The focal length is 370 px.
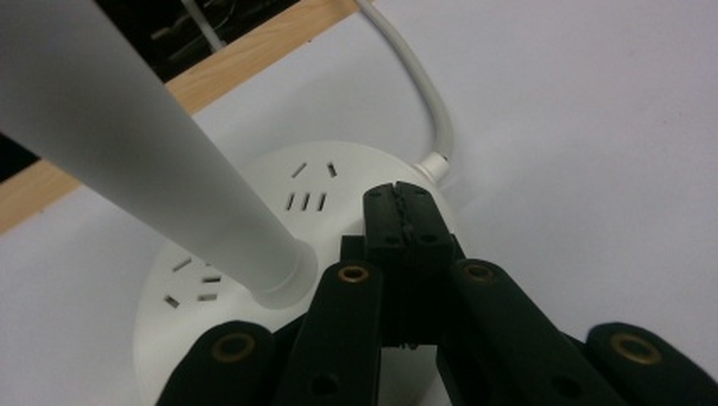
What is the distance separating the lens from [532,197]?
14.6 centimetres

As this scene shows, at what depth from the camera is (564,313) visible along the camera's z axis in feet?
0.397

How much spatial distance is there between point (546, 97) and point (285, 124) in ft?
0.445

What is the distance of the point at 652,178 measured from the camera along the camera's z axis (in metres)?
0.137

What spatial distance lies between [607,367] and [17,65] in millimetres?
91

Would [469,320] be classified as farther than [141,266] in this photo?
No

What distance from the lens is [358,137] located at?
189 mm

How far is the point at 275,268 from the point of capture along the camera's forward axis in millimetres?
105

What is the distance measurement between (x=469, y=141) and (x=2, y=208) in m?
0.329

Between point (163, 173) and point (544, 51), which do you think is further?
point (544, 51)

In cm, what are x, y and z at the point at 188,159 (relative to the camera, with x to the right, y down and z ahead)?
(-3.3, -0.8, 7.1)

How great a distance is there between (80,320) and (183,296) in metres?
0.092

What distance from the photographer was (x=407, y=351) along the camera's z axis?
88 mm

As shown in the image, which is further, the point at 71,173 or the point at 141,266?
the point at 141,266

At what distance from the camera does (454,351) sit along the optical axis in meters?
0.073

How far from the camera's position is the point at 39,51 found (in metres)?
0.049

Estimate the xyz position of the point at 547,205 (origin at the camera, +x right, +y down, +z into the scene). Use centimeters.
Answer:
(7.3, 0.1, 14.2)

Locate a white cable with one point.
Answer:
[420, 80]
